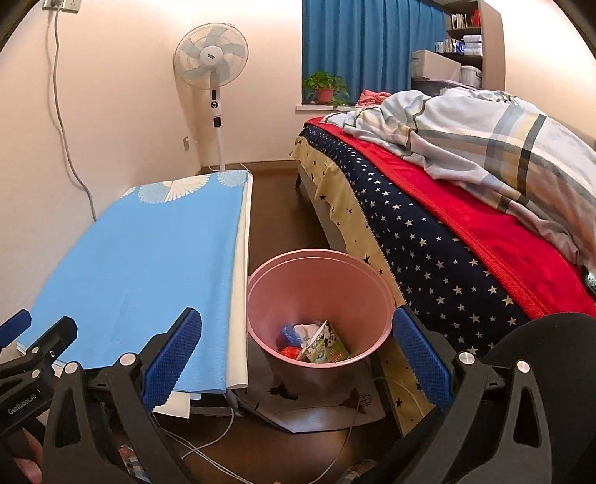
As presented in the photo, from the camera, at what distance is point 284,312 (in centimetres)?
50.6

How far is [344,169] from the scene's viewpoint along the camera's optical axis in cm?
55.4

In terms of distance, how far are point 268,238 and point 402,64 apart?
234.7 centimetres

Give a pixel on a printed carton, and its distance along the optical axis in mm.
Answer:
(325,345), 451 mm

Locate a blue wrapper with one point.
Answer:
[290, 333]

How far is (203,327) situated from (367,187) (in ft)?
1.152

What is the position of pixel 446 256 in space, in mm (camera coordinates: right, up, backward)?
(175, -17, -239)

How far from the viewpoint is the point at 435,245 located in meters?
0.257

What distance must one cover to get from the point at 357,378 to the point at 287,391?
165mm

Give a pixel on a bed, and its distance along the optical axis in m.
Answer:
[469,231], 0.229 m

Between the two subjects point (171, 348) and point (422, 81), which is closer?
point (171, 348)

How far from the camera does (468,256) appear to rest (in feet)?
0.700

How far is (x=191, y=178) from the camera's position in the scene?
0.704 meters

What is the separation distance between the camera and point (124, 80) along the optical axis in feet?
1.748

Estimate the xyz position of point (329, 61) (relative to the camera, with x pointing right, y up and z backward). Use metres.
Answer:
(0.311, 1.753, -1.787)

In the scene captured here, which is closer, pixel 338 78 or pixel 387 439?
pixel 387 439

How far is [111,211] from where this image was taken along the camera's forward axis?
544mm

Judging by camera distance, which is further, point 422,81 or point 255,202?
point 422,81

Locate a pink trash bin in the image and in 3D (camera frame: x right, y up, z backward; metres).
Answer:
(373, 296), at (0.139, -0.101, -0.413)

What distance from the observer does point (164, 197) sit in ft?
2.033

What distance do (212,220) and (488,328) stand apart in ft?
1.717
